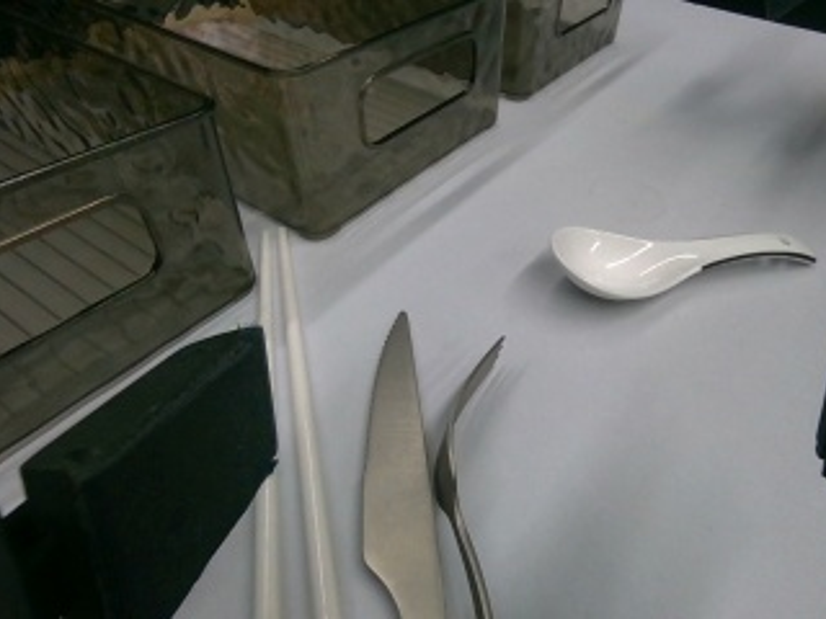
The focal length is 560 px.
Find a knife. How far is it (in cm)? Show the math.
Pixel: (398, 499)
Endpoints: (365, 471), (427, 464)
Size in the image = √((427 - 365)² + (471 - 464)²) = 62 px
True size ≈ 1.9 cm
Depth = focal length · true size / size in the image = 560 · 1.9 / 62 = 17.2 cm
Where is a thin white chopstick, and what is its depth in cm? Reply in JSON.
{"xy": [264, 535], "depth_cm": 16.0}
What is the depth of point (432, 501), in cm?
17.0
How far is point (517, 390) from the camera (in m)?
0.20
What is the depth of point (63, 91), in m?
0.23
